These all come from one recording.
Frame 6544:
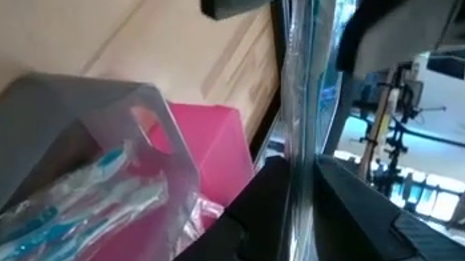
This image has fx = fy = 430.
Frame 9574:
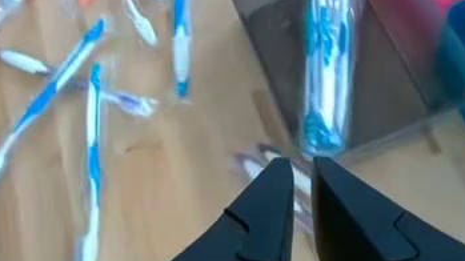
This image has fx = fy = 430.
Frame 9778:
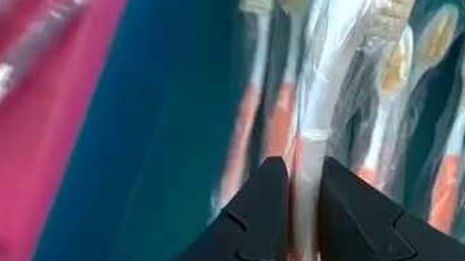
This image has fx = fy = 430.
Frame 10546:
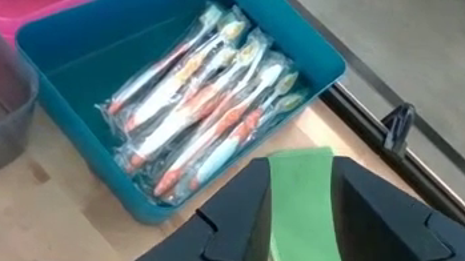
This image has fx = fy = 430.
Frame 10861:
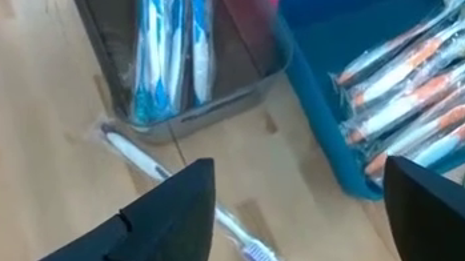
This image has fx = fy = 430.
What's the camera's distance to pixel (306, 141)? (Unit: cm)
About 38.4 cm.
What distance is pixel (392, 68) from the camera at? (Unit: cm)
It's 37.7 cm away.
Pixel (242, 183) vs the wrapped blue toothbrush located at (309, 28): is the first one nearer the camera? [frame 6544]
no
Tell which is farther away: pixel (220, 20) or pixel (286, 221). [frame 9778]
It would be pixel (220, 20).
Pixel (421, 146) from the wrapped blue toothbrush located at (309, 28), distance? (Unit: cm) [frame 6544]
It's about 449.8 cm.
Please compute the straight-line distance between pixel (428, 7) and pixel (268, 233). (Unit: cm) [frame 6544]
I'd say 5.6 cm.
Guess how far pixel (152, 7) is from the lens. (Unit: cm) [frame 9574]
Estimated at 44.0 cm.
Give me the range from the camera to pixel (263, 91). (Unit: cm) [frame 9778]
Around 21.6 cm.
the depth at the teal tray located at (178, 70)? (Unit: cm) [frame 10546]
Its depth is about 41.6 cm.
